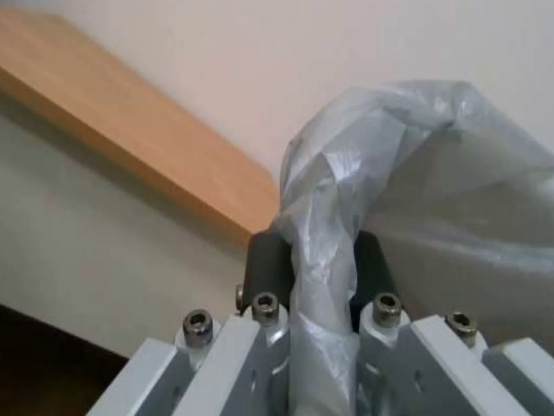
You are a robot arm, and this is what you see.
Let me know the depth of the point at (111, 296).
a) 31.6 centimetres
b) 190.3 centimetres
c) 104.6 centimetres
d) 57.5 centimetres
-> a
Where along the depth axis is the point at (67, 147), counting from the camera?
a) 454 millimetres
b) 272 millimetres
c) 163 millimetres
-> b
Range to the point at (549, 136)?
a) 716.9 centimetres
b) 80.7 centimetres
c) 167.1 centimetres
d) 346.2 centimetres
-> b
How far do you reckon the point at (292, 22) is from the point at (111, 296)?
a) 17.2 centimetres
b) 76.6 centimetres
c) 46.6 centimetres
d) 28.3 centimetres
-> c
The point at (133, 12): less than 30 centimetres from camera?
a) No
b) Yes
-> a
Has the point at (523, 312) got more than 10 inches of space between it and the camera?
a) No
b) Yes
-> a
